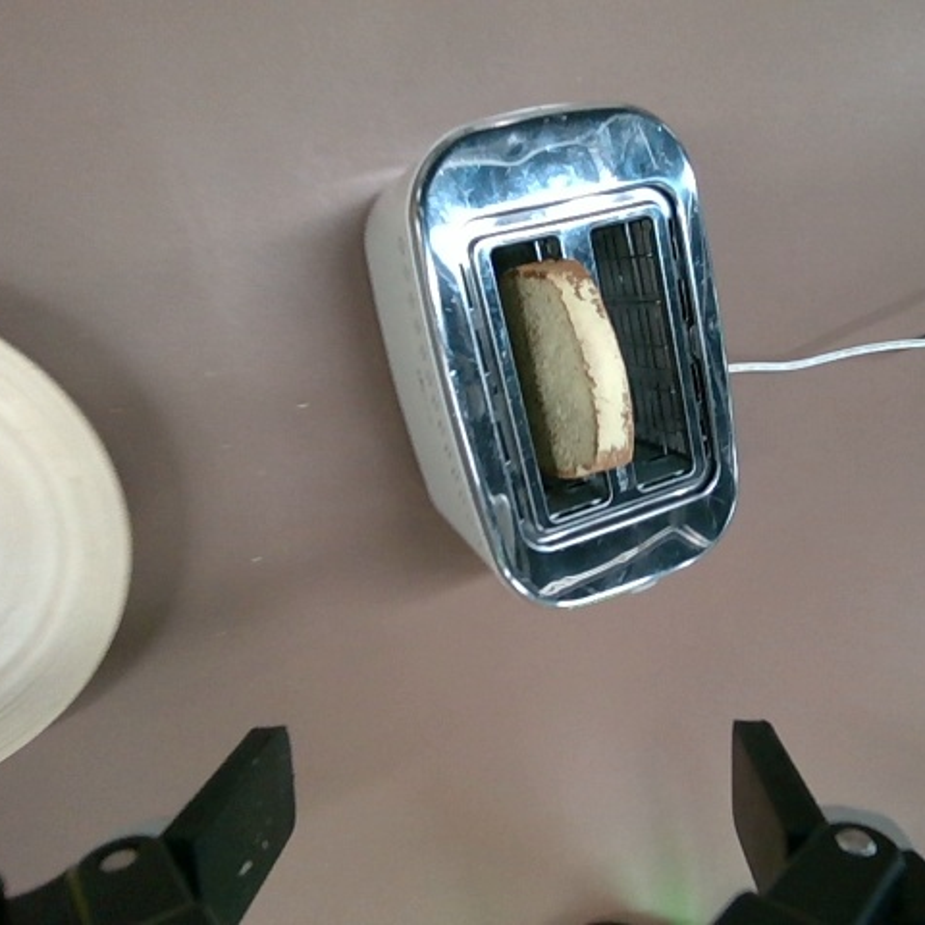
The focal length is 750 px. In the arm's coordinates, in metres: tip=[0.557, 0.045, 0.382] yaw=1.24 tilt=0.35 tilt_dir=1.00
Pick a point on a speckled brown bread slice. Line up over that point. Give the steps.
Speckled brown bread slice: pixel (569, 367)
Going straight down, the gripper lands at: (355, 451)
Offset right in the image ≈ 0.083 m
Offset up in the image ≈ 0.067 m
Image right, in the arm's axes = (cos(yaw), sin(yaw)) = (cos(1.24), sin(1.24)) = (0.325, 0.946)
Image up, in the arm's axes = (-sin(yaw), cos(yaw)) = (-0.946, 0.325)
Move = offset right × image right + offset up × image up = 0.083 × (0.325, 0.946) + 0.067 × (-0.946, 0.325) = (-0.036, 0.100) m
Target = tip + move = (0.557, 0.045) + (-0.036, 0.100) = (0.521, 0.145) m
Distance to move = √((-0.036)² + 0.100²) = 0.106 m
Lined up before the move (within 0.02 m)? 0.106 ≥ 0.02, so no
